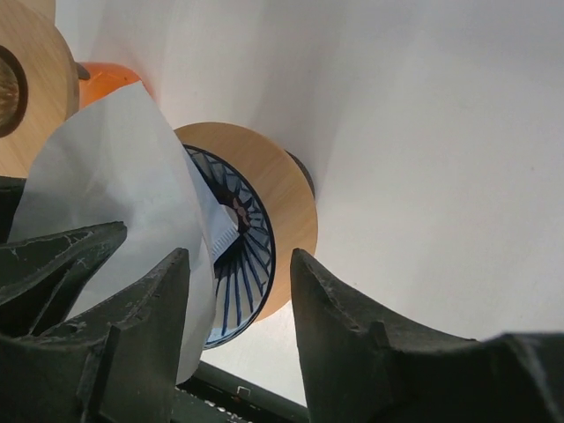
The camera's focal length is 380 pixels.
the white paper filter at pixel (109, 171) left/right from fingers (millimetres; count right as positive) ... -52
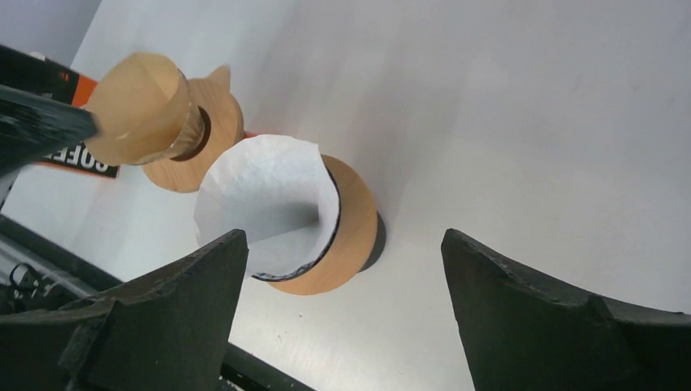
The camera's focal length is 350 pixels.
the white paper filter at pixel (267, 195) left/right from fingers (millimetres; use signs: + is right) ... -62
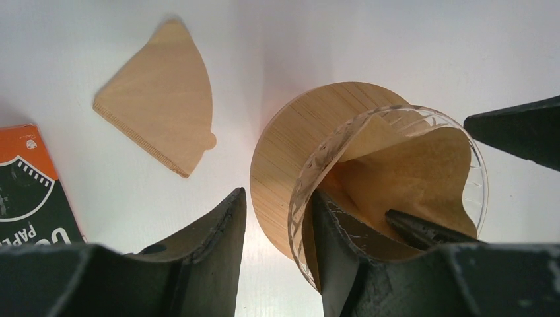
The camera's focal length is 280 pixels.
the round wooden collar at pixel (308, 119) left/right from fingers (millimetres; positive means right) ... 17
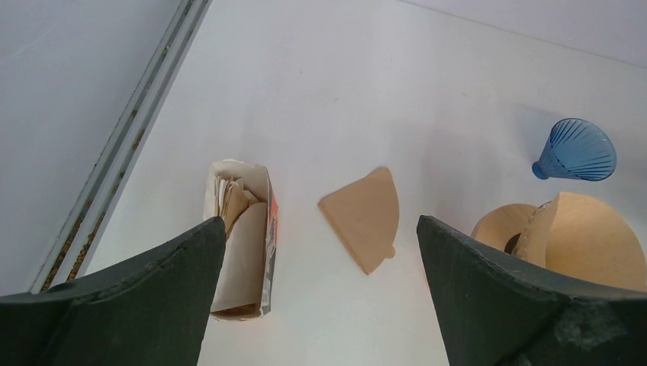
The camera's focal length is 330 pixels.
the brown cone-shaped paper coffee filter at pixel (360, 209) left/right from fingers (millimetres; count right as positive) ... 51
